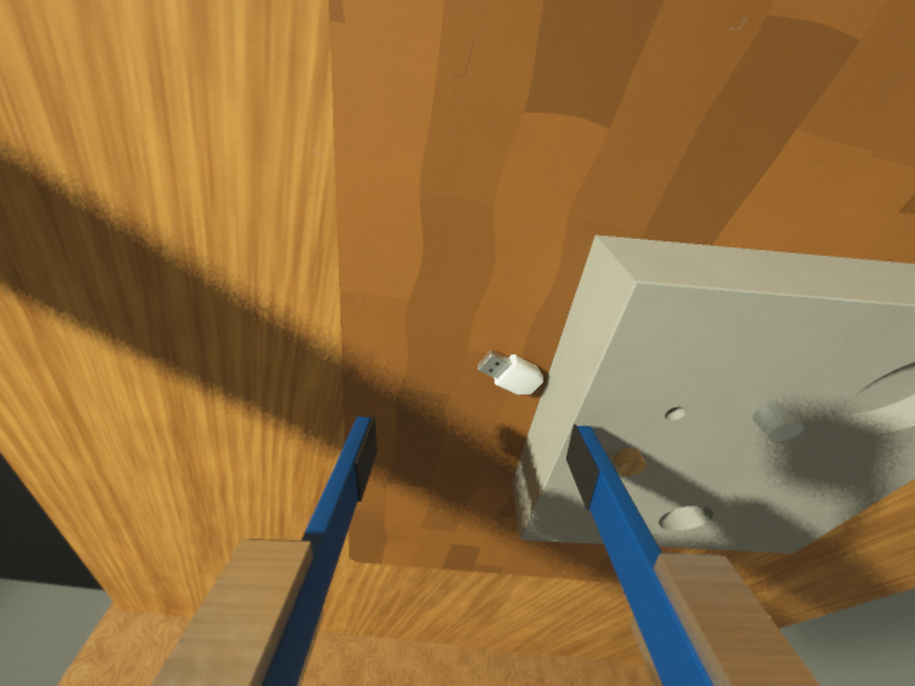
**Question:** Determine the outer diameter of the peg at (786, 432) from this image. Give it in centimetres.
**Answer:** 1

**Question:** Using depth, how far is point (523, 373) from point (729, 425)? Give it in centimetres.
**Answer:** 9

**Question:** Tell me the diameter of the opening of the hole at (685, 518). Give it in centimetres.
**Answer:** 3

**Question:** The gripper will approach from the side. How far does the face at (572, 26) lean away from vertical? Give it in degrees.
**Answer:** 90

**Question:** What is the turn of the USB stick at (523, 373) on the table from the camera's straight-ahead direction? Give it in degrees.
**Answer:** 59

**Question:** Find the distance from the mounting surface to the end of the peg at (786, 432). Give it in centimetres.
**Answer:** 1

